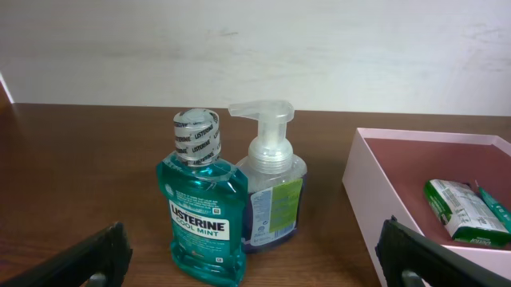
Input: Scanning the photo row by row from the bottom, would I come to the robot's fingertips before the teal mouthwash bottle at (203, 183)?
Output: yes
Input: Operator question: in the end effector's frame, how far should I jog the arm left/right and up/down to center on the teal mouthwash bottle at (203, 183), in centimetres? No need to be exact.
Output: left by 4 cm / down by 4 cm
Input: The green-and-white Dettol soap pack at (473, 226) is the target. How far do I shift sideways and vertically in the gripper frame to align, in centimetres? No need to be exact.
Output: right by 24 cm / down by 14 cm
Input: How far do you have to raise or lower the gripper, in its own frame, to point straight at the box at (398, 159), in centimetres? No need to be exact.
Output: down by 11 cm
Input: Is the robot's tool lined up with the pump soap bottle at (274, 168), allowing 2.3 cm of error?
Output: no
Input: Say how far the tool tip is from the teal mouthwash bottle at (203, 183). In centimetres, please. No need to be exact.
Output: 10 cm
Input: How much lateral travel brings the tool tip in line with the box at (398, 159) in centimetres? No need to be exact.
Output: right by 20 cm
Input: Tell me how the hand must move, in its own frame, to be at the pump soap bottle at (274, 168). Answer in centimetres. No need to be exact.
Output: right by 2 cm / down by 5 cm / forward by 13 cm
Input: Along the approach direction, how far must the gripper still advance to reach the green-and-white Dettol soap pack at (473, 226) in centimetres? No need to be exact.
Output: 15 cm
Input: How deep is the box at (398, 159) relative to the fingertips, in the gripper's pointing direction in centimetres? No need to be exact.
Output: 25 cm
